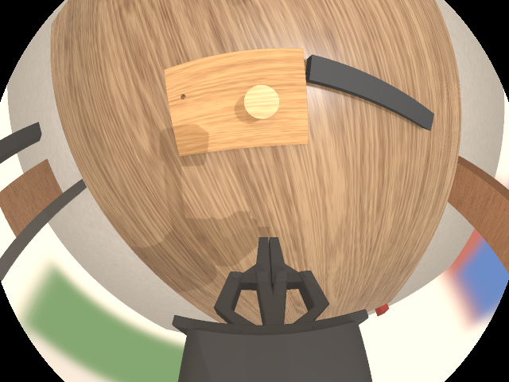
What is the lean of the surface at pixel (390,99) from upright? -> 90 degrees
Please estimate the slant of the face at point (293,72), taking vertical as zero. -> 90 degrees
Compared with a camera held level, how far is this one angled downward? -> 60 degrees
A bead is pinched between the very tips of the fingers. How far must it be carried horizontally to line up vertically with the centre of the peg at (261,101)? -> 9.4 centimeters
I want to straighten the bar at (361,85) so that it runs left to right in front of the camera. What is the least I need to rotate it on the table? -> 5 degrees
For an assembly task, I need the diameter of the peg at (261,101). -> 2.3 centimeters
